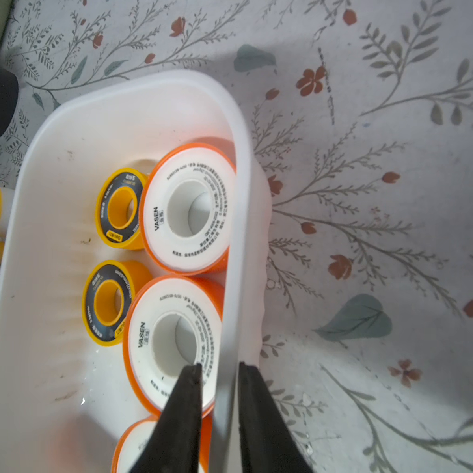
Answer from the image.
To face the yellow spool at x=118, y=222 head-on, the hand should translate 7cm to the left and 1cm up.
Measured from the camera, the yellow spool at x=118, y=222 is 19cm away.
